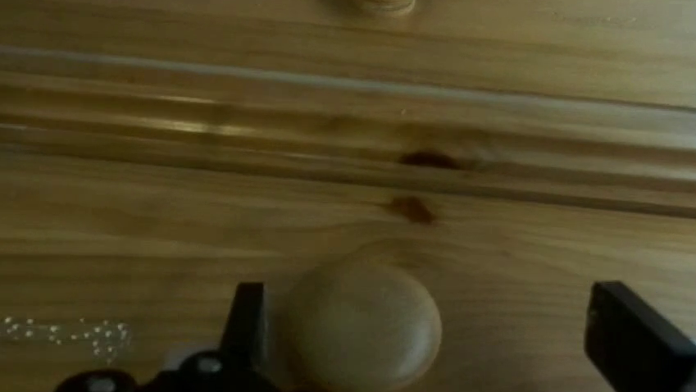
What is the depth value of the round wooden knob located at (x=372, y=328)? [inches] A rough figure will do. 7 in
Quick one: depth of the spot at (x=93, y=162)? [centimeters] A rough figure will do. 23 cm
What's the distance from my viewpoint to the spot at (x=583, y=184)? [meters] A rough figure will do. 0.24 m
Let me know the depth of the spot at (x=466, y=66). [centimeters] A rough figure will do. 28 cm
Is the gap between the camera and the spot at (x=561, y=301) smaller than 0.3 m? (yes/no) yes
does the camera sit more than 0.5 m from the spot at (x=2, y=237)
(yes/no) no
